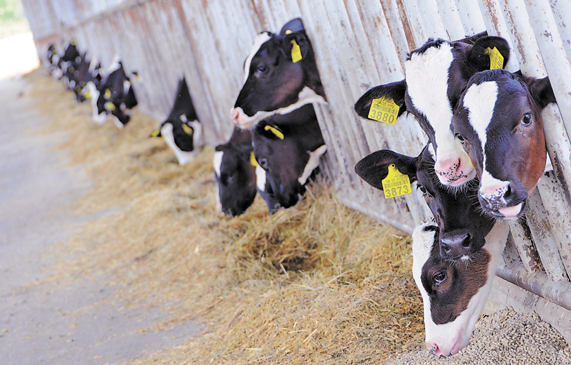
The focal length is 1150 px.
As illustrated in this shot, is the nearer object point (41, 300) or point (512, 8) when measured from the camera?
point (512, 8)

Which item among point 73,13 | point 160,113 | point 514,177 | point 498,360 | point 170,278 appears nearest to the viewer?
point 514,177

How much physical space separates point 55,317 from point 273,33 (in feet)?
9.07

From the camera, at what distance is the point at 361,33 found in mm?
6504

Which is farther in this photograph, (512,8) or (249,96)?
(249,96)

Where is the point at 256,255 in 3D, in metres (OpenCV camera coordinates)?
(-0.23, 0.58, 9.08)

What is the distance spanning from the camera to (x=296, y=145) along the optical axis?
9.29 metres

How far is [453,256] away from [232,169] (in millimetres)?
6137

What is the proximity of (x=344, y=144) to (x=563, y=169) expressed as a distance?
162 inches

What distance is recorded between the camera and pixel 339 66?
7371 millimetres

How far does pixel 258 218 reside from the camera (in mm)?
10359

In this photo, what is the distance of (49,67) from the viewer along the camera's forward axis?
133 ft

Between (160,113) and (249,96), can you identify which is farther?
(160,113)

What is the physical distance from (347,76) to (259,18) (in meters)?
2.46

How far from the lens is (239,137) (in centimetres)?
1080

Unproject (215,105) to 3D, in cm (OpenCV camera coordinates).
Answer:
(-85, -93, 1387)

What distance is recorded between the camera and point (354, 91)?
7199mm

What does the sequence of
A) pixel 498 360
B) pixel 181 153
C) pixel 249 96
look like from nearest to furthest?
pixel 498 360, pixel 249 96, pixel 181 153

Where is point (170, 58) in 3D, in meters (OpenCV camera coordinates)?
(-1.65, -1.78, 16.50)

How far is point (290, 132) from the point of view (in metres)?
9.28

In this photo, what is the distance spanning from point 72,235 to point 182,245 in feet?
9.52

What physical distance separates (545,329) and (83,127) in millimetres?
19569

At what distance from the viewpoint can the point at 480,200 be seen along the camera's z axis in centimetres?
359
